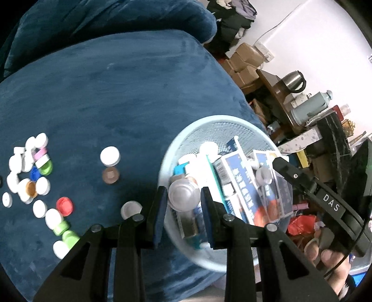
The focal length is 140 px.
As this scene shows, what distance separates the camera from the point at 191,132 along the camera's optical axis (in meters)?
0.192

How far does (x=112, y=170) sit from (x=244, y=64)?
123.5cm

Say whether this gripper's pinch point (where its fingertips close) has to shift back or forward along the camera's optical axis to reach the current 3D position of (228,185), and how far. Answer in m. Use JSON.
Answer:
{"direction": "forward", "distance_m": 0.029}

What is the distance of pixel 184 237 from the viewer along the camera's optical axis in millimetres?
132

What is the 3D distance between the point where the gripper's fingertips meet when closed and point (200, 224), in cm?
4.5

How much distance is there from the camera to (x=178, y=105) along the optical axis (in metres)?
0.295

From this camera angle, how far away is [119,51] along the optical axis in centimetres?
29.4

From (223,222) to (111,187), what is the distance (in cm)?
18.5

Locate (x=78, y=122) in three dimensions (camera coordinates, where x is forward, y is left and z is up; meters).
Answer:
(0.207, 0.200, 0.060)

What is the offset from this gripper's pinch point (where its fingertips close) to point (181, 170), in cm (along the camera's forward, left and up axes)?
(4.2, 0.4, 1.6)

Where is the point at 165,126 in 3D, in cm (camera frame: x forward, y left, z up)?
(26.6, 3.7, 5.3)

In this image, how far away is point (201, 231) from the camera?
0.137m

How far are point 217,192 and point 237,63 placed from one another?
1238 millimetres

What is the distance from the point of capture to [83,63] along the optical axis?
24.5 cm

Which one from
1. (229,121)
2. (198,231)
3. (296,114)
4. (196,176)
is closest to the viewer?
(198,231)

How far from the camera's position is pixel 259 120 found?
385 mm

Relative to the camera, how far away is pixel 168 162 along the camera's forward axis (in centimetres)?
16.6

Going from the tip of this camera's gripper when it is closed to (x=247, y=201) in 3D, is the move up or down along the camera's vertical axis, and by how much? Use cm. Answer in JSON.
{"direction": "down", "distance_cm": 2.2}

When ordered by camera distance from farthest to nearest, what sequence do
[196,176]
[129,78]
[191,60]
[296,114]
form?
1. [296,114]
2. [191,60]
3. [129,78]
4. [196,176]

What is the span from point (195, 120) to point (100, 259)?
0.287m

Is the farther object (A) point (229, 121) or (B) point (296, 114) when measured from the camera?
(B) point (296, 114)

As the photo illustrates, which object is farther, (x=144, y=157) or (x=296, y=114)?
(x=296, y=114)

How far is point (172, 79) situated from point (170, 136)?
0.161 meters

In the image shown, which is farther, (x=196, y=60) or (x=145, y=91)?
(x=196, y=60)

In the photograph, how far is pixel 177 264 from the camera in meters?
0.186

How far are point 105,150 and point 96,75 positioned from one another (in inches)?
7.87

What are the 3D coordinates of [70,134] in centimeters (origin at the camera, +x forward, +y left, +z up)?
(19.6, 20.7, 3.7)
